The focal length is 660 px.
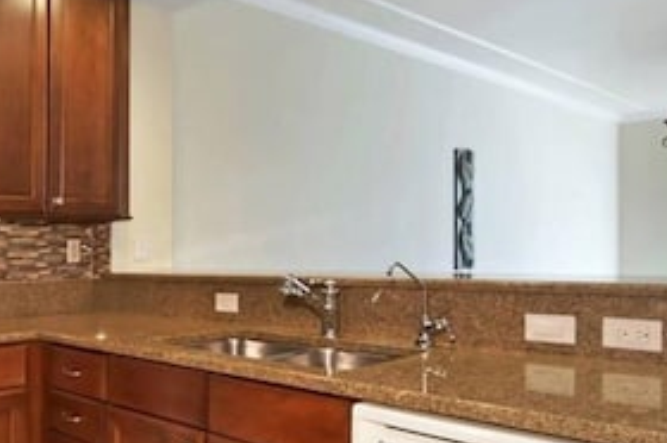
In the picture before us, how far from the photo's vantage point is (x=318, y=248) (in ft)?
13.8

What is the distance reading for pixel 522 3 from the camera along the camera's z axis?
176 inches

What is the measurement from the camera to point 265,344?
2.27 m

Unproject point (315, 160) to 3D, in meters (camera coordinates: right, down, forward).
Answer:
(-0.15, -0.37, 4.19)

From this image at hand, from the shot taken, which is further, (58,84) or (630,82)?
(630,82)

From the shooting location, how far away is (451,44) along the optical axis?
5159 mm

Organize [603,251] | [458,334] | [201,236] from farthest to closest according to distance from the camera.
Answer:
[603,251]
[201,236]
[458,334]

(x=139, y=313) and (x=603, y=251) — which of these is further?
(x=603, y=251)

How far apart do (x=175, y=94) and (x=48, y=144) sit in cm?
89

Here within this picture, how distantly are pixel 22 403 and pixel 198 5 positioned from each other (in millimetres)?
2255

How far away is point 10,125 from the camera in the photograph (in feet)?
7.95

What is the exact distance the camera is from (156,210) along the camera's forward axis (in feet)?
10.4

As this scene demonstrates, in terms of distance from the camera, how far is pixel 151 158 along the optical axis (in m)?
3.12

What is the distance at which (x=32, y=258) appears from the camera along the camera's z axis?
2778 mm

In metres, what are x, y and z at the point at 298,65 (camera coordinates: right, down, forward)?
(-0.24, -0.94, 4.09)

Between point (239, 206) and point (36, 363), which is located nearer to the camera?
point (36, 363)

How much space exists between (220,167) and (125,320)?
3.96 ft

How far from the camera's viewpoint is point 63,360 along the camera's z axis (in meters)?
2.12

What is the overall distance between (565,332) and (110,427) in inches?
52.8

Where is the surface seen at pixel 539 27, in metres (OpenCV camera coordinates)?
(1.34, -1.33, 5.04)

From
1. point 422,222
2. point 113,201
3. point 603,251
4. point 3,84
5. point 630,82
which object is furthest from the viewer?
point 603,251

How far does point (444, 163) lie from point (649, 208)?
4.19 metres

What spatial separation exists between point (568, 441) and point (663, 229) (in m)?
7.98
